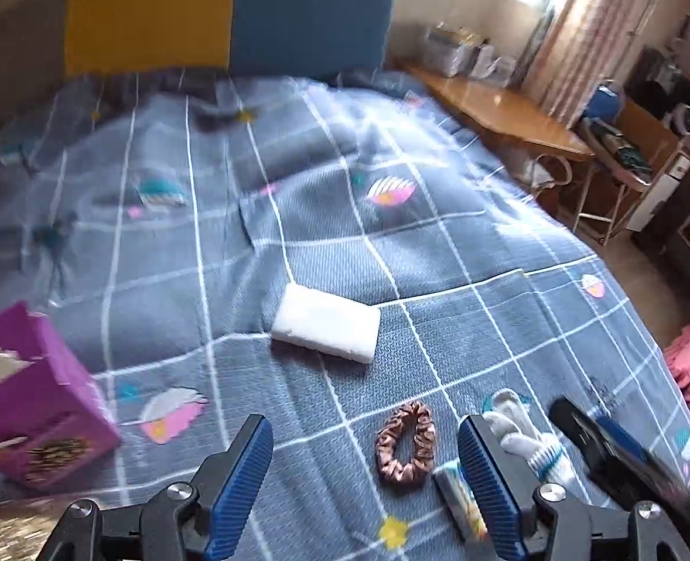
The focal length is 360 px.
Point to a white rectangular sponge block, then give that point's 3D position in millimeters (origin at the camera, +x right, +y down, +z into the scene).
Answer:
[327, 331], at (-16, 46, 326)

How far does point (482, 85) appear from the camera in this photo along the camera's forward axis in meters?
1.07

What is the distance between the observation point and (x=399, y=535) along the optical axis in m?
0.23

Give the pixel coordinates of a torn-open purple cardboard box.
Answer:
[20, 395]

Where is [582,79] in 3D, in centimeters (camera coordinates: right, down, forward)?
(91.4, -83.9, 104.2)

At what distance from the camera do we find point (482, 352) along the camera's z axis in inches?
14.53

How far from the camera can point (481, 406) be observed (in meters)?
0.33

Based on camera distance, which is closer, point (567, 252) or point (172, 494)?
point (172, 494)

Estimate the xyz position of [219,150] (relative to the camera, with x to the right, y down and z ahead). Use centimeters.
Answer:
(-19.8, -21.0, 52.5)

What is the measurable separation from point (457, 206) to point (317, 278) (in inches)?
9.29

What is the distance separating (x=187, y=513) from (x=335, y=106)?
1.971 feet

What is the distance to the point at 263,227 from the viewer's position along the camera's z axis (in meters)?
0.40

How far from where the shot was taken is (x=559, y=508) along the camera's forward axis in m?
0.06

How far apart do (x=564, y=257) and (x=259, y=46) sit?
74.1 cm

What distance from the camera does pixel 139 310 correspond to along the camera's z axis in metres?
0.31

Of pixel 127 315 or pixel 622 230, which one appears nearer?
pixel 127 315

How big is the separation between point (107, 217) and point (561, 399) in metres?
0.51

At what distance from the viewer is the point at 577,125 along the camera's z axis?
52.04 inches

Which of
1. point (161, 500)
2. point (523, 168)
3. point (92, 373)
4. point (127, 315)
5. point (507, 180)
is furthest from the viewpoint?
point (523, 168)
